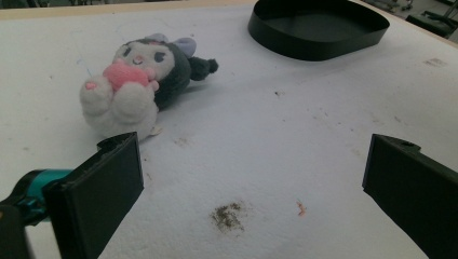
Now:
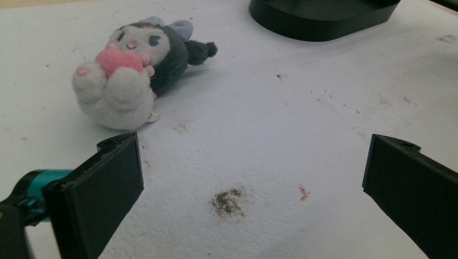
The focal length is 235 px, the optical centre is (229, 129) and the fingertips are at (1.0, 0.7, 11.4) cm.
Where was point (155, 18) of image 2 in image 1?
[159, 35]
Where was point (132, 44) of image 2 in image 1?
[138, 60]
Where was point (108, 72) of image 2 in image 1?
[115, 87]
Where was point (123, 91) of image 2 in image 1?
[130, 105]
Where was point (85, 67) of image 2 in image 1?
[94, 81]
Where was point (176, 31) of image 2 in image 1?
[180, 48]
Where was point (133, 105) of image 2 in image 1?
[138, 119]
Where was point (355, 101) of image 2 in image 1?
[350, 120]
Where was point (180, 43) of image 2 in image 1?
[184, 60]
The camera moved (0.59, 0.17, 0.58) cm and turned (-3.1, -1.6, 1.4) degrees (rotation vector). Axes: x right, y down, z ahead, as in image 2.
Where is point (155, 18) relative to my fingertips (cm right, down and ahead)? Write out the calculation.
Same point in image 1: (159, 35)
Lens distortion: small
With the camera's turn undone = (159, 35) rotated by (3.1, 1.6, -1.4) degrees = (162, 22)
Parallax in x = 162 − 155 = 7 px, too small to triangulate
Depth ≈ 22.2 cm
Right of the camera ≈ -7.1 cm
Down from the camera ≈ -10.6 cm
Offset = (right, down, depth) − fingertips = (-7.1, -10.6, 22.2) − (1.0, 0.7, 11.4) = (-8.1, -11.3, 10.8) cm
Would the fingertips close on that exact spot? no
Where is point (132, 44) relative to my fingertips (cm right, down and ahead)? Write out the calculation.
Same point in image 1: (138, 60)
Lens distortion: small
With the camera's turn undone = (138, 60) rotated by (3.1, 1.6, -1.4) degrees = (142, 49)
Parallax in x = 142 − 132 = 10 px
Pixels from centre = 142 − 229 = -87 px
Depth = (focal length × move right − pixels from centre × move ahead) ÷ parallax = (235 × 0.59 − (-87) × 0.58) ÷ 10 = (138.65 − (-50.46)) ÷ 10 = 189.11 ÷ 10 = 18.9 cm
Right of the camera = (x − centre x) × depth ÷ focal length = (132 − 229) × 18.9 ÷ 235 = -7.8 cm
Down from the camera = (y − centre y) × depth ÷ focal length = (44 − 129) × 18.9 ÷ 235 = -6.8 cm
Offset = (right, down, depth) − fingertips = (-7.8, -6.8, 18.9) − (1.0, 0.7, 11.4) = (-8.8, -7.5, 7.5) cm
Would the fingertips close on that exact spot? no
